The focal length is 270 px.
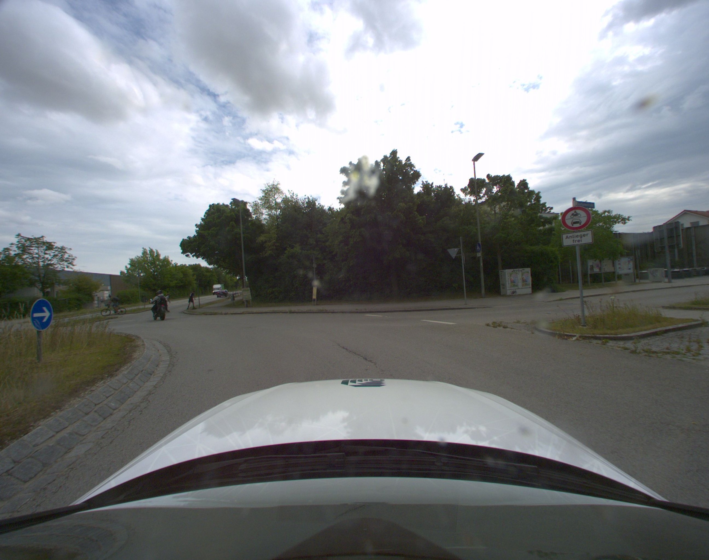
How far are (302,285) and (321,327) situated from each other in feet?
37.5

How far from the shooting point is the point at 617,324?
6.38 metres

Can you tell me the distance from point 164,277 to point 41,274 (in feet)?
79.9

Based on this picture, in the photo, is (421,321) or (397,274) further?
(397,274)

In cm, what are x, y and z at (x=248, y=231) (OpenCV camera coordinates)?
(-966, -403, 2303)

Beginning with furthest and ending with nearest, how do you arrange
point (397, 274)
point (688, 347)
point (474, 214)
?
point (474, 214), point (397, 274), point (688, 347)

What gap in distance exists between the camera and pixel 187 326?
11462 millimetres

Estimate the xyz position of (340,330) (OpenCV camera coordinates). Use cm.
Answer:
(-59, 159, 820)

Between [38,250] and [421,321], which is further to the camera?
[38,250]

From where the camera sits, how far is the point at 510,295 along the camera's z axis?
634 inches

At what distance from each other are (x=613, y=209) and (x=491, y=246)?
409 inches

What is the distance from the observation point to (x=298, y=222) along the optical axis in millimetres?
22478

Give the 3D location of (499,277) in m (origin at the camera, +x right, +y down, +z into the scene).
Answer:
(9.43, -0.04, 17.86)

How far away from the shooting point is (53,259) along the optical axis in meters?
33.2

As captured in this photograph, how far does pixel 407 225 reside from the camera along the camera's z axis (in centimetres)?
1554

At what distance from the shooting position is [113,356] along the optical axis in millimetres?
5209

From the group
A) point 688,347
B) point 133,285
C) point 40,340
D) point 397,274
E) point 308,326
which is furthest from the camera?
point 133,285

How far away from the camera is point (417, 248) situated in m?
19.8

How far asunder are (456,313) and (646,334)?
18.3 feet

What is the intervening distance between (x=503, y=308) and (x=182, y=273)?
80.2 metres

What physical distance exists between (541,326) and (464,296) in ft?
32.1

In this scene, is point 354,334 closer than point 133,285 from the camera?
Yes

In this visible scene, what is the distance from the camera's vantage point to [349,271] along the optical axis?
1841 cm
